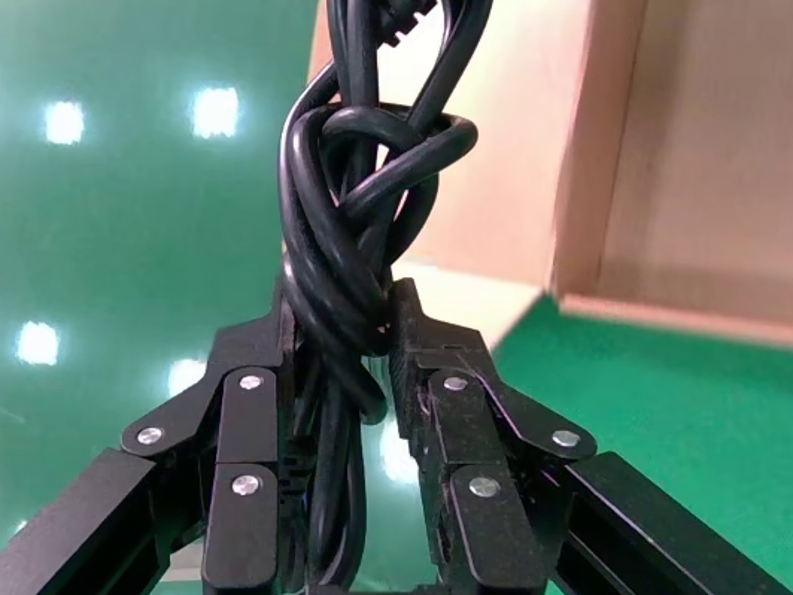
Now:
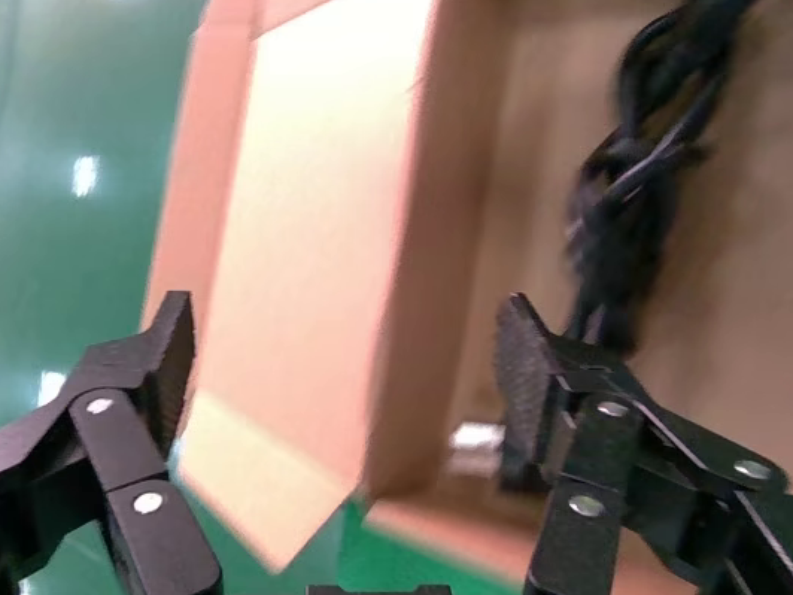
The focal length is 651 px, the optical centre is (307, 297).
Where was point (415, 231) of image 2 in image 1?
[595, 77]
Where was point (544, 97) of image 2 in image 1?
out of view
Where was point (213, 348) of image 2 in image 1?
hidden
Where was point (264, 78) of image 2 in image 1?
out of view
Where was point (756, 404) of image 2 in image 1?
out of view
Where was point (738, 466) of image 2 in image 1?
on the gripper
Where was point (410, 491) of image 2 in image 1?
[584, 291]
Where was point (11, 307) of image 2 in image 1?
[144, 200]
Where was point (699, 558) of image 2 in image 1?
on the gripper
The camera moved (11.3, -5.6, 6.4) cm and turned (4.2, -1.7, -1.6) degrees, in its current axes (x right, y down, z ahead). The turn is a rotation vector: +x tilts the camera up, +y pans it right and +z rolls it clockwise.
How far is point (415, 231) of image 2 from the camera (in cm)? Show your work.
Match in image 1: (595, 77)
Lens distortion: small
Without the rotation = (595, 77) rotated by (-4.2, 1.7, 1.6) degrees = (617, 135)
Shift in x = 617 - 415 = 202 px
Pixels from centre = 617 - 307 = 310 px
Depth = (focal length * move right - pixels from centre * move ahead) / shift = (651 * 11.3 - 310 * 6.4) / 202 = (7356.3 - 1984) / 202 = 5372.3 / 202 = 26.6 cm
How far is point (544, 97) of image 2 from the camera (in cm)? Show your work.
Match in image 1: out of view, so can't triangulate
Depth by eye ≈ 26.7 cm
